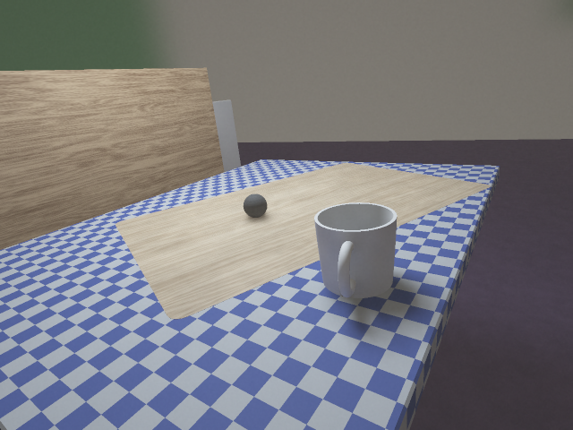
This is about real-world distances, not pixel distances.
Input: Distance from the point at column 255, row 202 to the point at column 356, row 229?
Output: 8.5 in
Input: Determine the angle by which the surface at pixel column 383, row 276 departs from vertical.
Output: 4°
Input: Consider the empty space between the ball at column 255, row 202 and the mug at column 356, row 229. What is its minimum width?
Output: 7.8 in
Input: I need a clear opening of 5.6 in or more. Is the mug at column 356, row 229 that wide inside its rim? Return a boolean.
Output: false
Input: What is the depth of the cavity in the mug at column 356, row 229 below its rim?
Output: 2.6 in
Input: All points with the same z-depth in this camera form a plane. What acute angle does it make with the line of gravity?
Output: 20°
